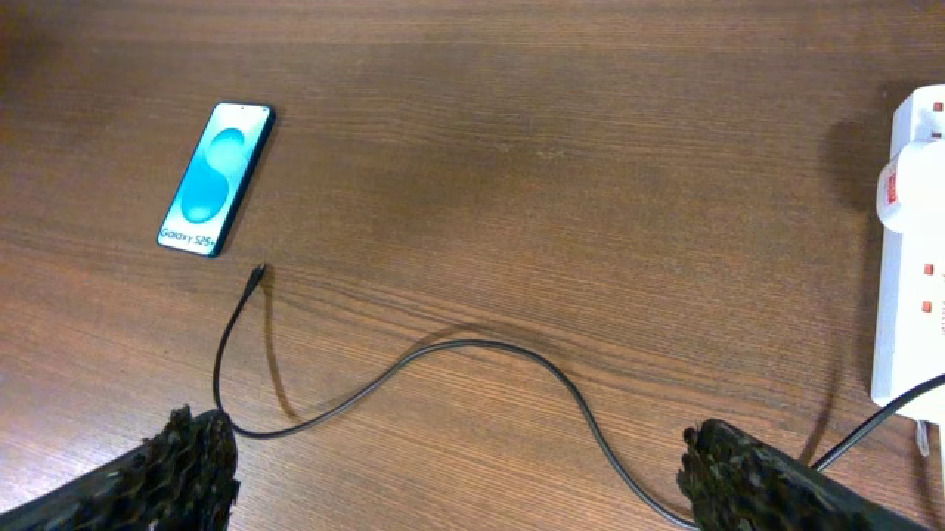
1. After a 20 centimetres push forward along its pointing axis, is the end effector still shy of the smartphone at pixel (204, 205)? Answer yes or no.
yes
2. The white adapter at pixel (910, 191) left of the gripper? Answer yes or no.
no
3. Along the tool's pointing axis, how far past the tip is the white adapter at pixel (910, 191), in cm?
18.6 centimetres
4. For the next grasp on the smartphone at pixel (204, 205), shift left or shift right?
left
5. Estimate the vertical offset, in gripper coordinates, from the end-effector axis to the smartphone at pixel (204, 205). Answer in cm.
down 6.6 centimetres
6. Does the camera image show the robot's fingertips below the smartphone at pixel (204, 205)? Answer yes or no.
yes
